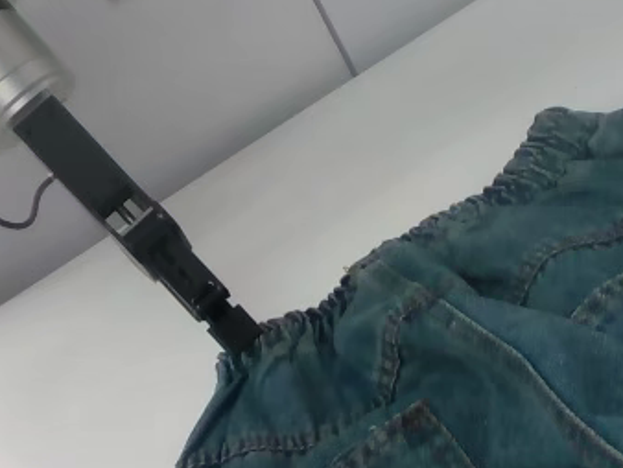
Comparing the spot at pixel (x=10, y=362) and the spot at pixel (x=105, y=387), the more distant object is the spot at pixel (x=10, y=362).
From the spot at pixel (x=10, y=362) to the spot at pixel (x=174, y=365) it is 17.0 cm.
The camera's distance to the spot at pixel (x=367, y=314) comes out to 50.0 cm.
